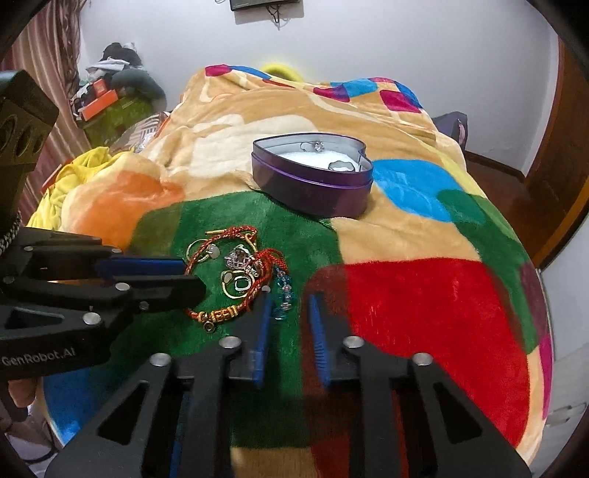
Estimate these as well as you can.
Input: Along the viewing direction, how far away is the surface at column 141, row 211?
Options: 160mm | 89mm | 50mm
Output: 160mm
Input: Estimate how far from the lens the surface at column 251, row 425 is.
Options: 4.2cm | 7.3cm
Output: 7.3cm
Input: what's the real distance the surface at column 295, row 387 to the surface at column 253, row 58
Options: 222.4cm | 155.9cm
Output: 155.9cm
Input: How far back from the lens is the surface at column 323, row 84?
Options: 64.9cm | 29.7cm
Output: 64.9cm
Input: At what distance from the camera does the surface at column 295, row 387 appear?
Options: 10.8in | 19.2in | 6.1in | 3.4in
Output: 3.4in
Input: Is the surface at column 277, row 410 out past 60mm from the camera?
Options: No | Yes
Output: Yes
